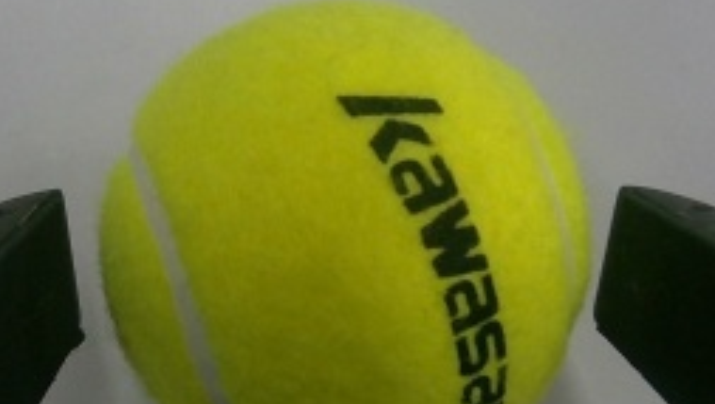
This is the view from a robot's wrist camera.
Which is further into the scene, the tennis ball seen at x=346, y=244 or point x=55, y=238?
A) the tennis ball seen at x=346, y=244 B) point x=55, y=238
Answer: B
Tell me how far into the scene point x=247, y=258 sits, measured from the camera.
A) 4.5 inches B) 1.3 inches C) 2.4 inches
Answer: C
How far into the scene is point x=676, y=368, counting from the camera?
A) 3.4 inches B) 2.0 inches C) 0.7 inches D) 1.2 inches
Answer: A
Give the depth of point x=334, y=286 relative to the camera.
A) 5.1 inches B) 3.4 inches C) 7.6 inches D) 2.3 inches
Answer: D
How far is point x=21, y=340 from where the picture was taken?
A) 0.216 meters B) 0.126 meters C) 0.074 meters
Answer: C
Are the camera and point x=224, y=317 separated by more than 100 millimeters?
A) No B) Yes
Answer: A
